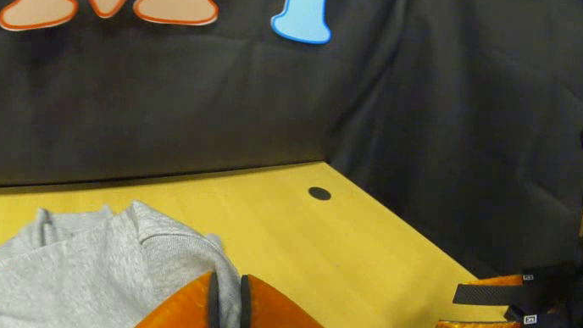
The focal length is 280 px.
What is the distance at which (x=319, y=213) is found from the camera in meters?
0.53

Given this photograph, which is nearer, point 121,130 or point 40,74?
point 40,74

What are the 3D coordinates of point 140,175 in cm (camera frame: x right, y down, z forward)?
(-27.5, 2.5, 44.1)

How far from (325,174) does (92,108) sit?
543mm

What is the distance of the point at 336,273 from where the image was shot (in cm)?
38.7

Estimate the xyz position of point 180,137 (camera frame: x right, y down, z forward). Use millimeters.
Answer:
(-193, -53, 441)

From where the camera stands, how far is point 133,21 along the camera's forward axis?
0.979 ft

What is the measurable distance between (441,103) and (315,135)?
0.37m

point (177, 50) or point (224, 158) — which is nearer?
point (177, 50)

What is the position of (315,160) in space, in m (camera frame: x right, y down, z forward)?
(0.063, -0.010, 0.700)

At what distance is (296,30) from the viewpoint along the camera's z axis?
490 mm

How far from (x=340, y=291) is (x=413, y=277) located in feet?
0.52

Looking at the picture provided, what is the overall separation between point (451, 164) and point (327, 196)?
379 millimetres

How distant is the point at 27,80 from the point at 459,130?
2.975ft

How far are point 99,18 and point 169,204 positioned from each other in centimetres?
36.6

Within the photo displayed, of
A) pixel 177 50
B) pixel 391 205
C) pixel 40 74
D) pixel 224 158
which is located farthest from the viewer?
pixel 391 205

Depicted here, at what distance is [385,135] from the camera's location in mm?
775

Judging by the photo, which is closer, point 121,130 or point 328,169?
point 121,130

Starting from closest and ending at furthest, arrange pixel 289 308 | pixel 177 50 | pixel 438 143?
pixel 289 308
pixel 177 50
pixel 438 143

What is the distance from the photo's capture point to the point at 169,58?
0.36 m

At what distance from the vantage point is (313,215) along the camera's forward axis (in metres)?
0.51

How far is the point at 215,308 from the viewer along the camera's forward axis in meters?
0.10

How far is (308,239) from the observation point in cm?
44.7
